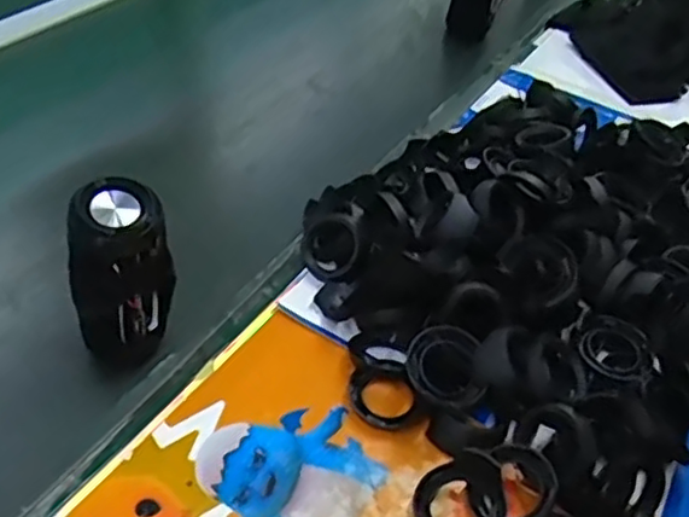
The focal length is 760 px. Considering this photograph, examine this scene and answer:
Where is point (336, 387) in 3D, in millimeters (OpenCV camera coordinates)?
(-7, 101, 594)

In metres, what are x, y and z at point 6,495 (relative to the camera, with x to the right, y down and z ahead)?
(-0.220, 0.154, 0.489)

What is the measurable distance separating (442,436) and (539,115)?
0.39 meters

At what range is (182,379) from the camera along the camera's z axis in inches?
23.37

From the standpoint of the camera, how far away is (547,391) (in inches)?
22.60

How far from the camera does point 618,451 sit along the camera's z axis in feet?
1.75

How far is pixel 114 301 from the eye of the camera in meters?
0.54

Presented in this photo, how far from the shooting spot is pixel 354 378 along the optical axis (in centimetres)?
59.0

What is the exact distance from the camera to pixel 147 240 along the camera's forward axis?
1.722ft

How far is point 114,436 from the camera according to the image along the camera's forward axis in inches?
21.26

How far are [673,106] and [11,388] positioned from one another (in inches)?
33.80

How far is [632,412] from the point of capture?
1.787 feet

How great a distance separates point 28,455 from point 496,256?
401 mm

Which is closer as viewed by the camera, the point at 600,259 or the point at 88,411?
the point at 88,411

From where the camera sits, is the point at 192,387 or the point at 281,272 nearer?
the point at 192,387

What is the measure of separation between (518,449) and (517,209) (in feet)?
0.72

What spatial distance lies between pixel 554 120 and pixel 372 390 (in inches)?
14.50

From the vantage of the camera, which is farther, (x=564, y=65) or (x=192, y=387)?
(x=564, y=65)

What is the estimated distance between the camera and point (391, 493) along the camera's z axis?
53.2cm

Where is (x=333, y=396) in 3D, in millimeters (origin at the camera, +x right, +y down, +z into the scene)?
(-9, 107, 588)

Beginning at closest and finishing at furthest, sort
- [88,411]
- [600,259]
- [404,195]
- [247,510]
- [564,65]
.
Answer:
[247,510], [88,411], [600,259], [404,195], [564,65]

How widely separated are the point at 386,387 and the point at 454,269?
0.363 feet

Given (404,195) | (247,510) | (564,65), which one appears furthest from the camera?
(564,65)
